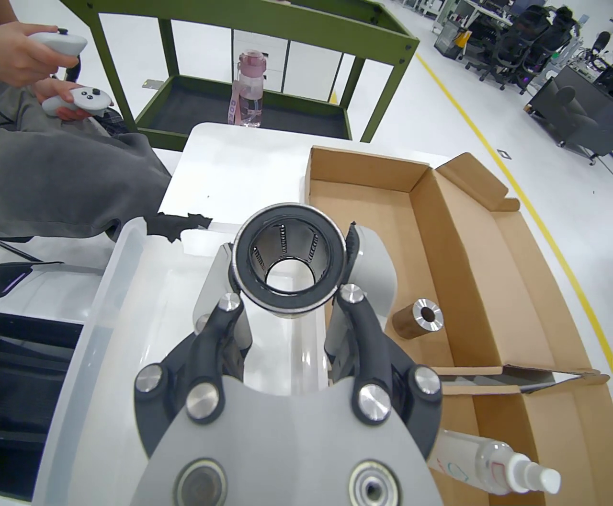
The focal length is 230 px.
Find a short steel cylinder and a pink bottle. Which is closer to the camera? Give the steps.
Short steel cylinder: pixel (416, 317), depth ≈ 26.0 cm
Pink bottle: pixel (249, 91), depth ≈ 68.3 cm
Depths: 26.0 < 68.3
Closer: short steel cylinder
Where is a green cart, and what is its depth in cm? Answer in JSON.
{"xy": [269, 29], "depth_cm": 42.2}
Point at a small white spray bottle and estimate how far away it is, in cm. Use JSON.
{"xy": [484, 467], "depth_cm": 15.6}
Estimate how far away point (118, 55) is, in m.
1.739
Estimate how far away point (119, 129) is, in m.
0.613
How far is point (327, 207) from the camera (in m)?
0.390
